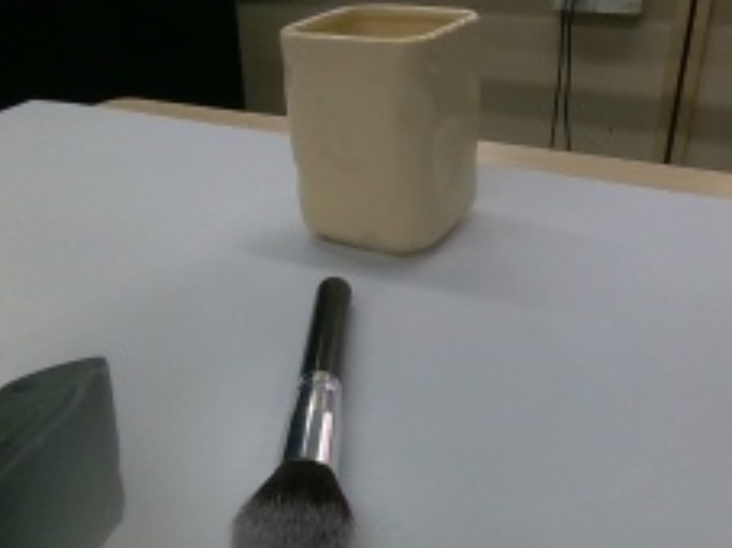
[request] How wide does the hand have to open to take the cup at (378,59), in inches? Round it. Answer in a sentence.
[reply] Side to side, the width of the cup at (378,59) is about 4 inches.
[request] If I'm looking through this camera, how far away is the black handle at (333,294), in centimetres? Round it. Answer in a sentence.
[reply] The distance between the lens and the black handle at (333,294) is 31 centimetres.
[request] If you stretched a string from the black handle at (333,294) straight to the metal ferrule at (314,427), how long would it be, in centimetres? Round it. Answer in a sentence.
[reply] The distance of the black handle at (333,294) from the metal ferrule at (314,427) is about 9 centimetres.
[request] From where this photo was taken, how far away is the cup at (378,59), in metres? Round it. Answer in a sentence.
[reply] The distance between the lens and the cup at (378,59) is 0.31 metres.
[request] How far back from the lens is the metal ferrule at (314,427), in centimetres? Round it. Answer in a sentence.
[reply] Relative to the camera, the metal ferrule at (314,427) sits at a depth of 23 centimetres.
